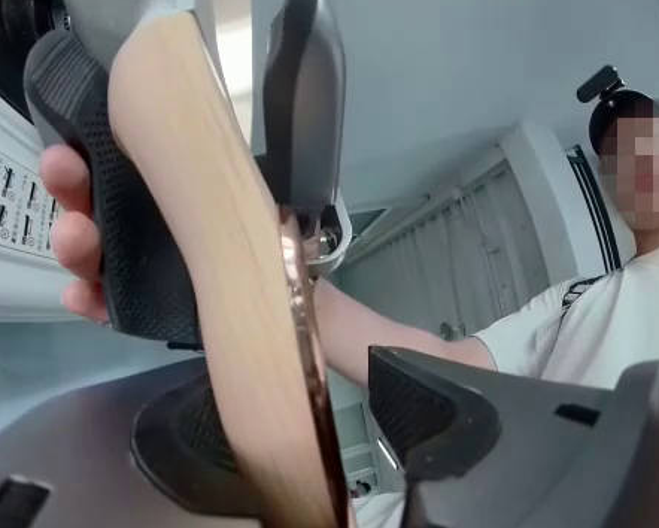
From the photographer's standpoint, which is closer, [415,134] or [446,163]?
[415,134]

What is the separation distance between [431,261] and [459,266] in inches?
17.39

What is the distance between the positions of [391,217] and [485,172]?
1.364m

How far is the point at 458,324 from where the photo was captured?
2.210 meters

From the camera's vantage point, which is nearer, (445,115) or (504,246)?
(445,115)

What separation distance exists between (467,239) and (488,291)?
0.507m

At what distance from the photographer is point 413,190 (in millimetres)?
1798

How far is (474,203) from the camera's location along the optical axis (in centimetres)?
172.5

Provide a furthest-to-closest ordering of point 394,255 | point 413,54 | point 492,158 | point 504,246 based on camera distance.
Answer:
point 394,255, point 504,246, point 492,158, point 413,54

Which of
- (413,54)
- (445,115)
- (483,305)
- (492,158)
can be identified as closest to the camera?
(413,54)

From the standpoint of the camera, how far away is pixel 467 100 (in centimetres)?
78.8

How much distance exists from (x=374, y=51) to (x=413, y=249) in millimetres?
2505

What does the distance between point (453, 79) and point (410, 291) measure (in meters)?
2.698

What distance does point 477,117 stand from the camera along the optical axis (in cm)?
90.8

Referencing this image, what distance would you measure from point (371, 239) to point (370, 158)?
233.1 cm

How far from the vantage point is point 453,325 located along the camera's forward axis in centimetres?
227.9

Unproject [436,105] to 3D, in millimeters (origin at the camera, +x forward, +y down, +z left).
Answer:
(813, -699, -486)

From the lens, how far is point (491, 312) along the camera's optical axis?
177.0 centimetres

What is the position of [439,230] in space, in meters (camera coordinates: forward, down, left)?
(2.263, -0.345, -1.175)

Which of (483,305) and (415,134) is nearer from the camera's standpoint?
(415,134)

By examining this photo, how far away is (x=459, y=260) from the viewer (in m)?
2.057

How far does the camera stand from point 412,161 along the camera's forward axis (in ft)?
4.306

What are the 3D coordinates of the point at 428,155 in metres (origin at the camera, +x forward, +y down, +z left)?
(1.261, -0.672, -0.632)
